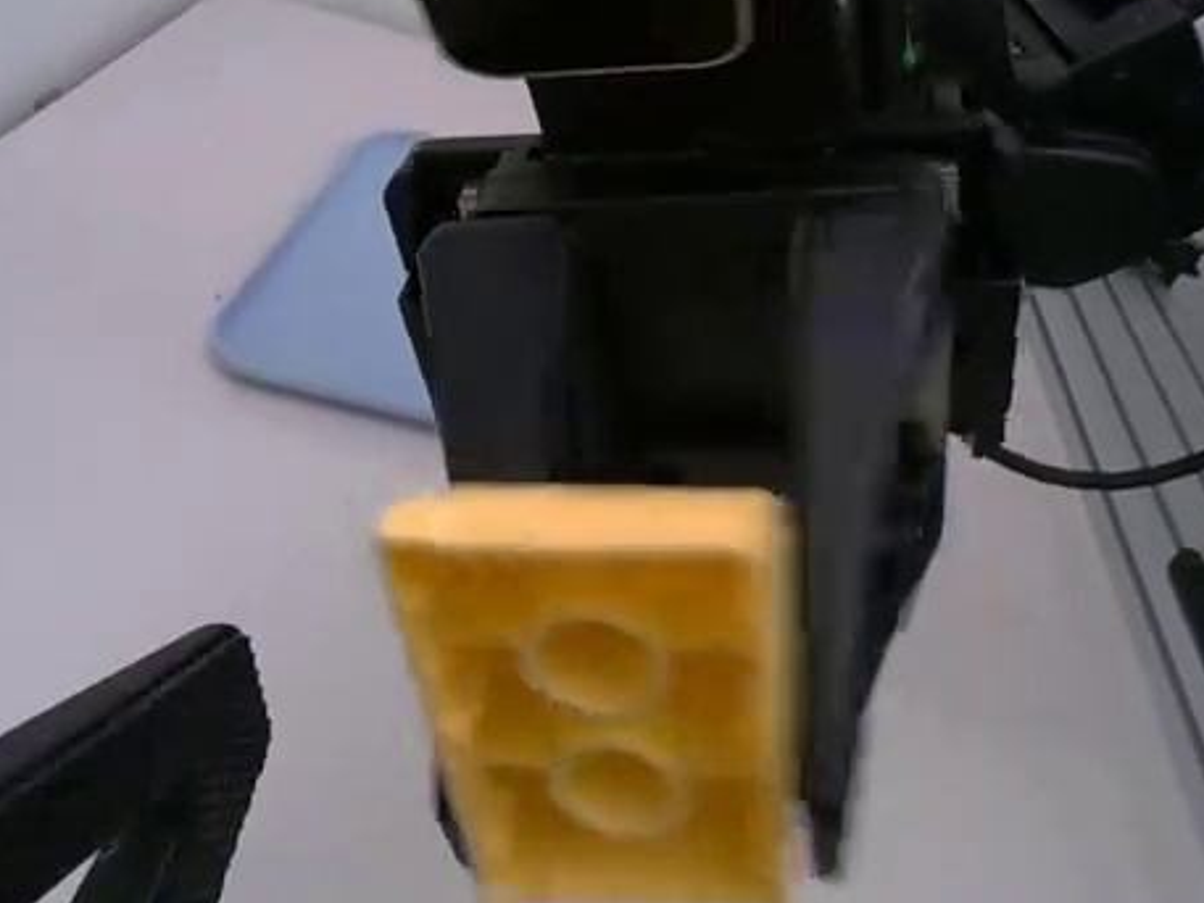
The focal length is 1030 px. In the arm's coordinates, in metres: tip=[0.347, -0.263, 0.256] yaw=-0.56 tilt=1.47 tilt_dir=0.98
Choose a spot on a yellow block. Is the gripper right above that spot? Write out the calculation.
Yellow block: pixel (599, 635)
Spot straight below the gripper: (757, 677)
Gap right in the image: about -0.015 m
Gap up in the image: about -0.002 m
Image right, in the arm's axes = (cos(yaw), sin(yaw)) = (cos(-0.56), sin(-0.56)) = (0.847, -0.531)
Image up, in the arm's axes = (-sin(yaw), cos(yaw)) = (0.531, 0.847)
Move = gap right * image right + gap up * image up = -0.015 * (0.847, -0.531) + (-0.002) * (0.531, 0.847) = (-0.014, 0.006) m
Target = tip + move = (0.347, -0.263) + (-0.014, 0.006) = (0.333, -0.257) m
Distance to move = sqrt((-0.014)^2 + 0.006^2) = 0.015 m
Lined up (within 0.02 m)? 0.015 < 0.02, so yes
